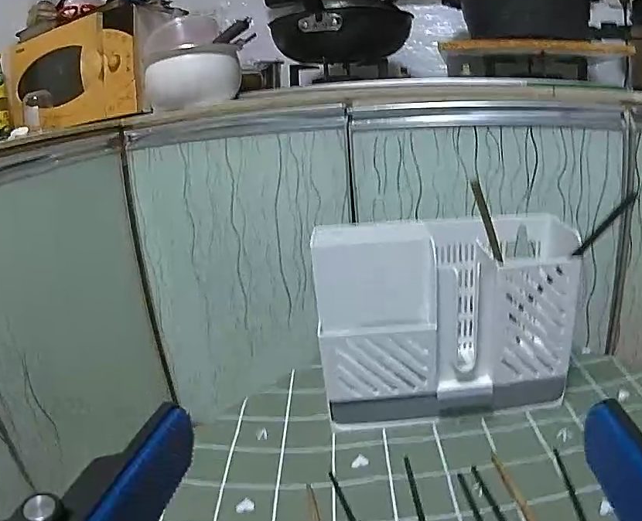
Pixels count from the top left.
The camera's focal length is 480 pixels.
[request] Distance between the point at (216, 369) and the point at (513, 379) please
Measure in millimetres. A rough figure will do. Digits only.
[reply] 703
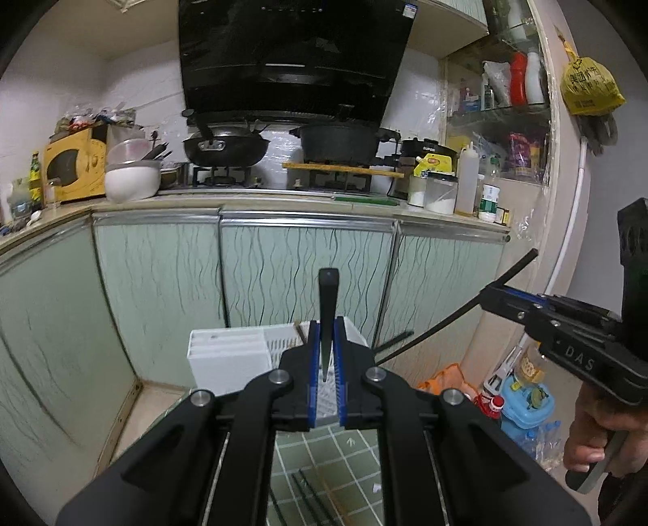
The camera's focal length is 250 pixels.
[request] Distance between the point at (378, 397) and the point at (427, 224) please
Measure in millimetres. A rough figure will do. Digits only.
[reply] 630
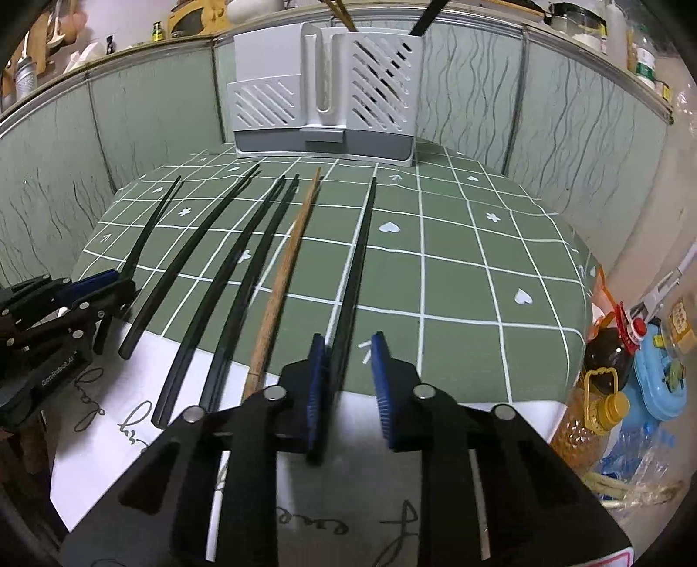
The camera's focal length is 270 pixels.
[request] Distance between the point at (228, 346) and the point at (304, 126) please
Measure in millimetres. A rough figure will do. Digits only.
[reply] 272
